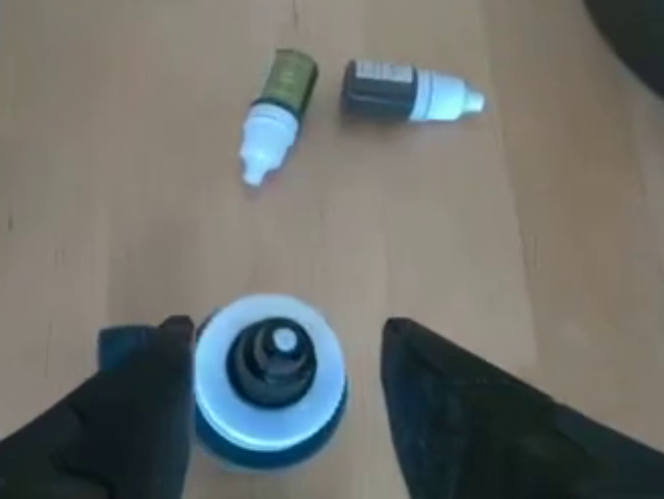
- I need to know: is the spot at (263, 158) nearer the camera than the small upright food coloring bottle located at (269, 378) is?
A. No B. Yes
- A
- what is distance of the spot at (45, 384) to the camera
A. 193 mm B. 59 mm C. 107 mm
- A
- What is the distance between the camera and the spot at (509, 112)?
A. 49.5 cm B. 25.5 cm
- B
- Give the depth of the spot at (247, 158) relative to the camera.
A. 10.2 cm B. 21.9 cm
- B
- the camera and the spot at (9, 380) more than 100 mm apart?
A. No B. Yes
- B
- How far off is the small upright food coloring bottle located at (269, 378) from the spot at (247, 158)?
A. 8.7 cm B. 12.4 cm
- B
